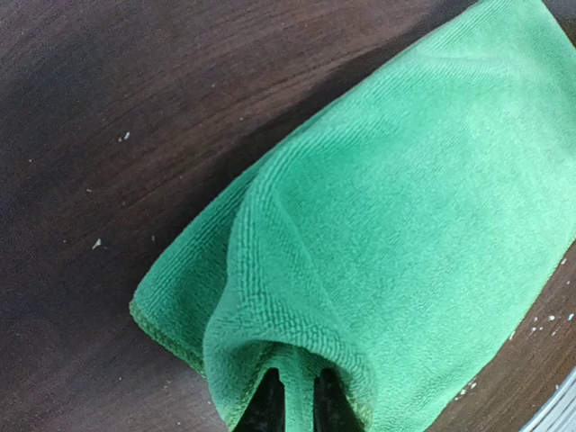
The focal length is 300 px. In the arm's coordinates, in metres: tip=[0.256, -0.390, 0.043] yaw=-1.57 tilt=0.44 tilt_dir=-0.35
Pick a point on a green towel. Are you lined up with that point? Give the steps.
Green towel: at (384, 247)
Going straight down, the gripper lands at: (297, 377)
Offset right in the image ≈ 0.038 m
Offset up in the image ≈ 0.043 m
Image right, in the arm's axes = (cos(yaw), sin(yaw)) = (cos(-1.57), sin(-1.57)) = (0.001, -1.000)
Image up, in the arm's axes = (-sin(yaw), cos(yaw)) = (1.000, 0.001)
Move = offset right × image right + offset up × image up = 0.038 × (0.001, -1.000) + 0.043 × (1.000, 0.001) = (0.043, -0.038) m
New position = tip + move = (0.256, -0.390) + (0.043, -0.038) = (0.299, -0.428) m
Length of the move = √(0.043² + (-0.038)²) = 0.057 m
Lined up (within 0.02 m)? 0.057 ≥ 0.02, so no
